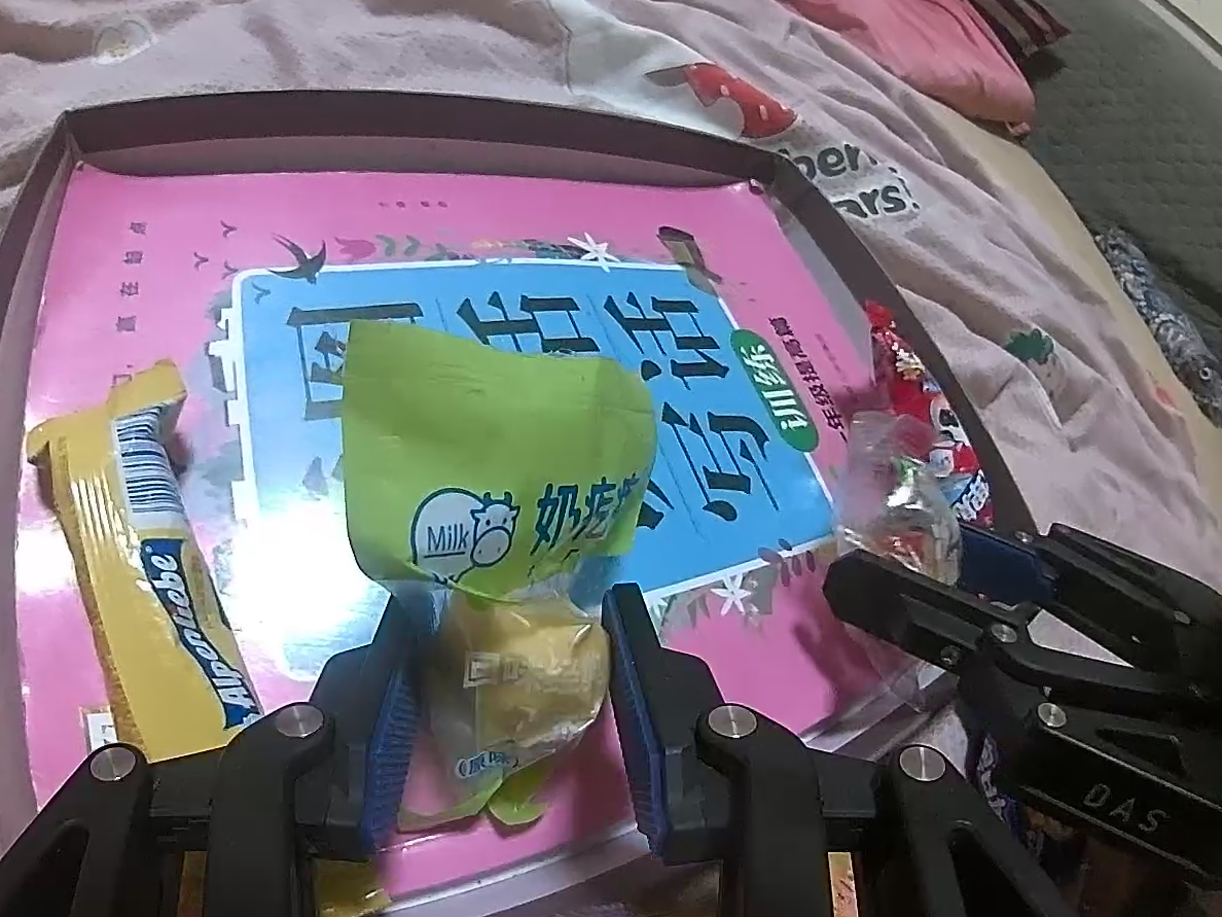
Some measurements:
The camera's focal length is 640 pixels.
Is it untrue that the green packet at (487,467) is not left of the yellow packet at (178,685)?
no
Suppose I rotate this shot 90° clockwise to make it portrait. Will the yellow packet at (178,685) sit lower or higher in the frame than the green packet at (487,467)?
higher
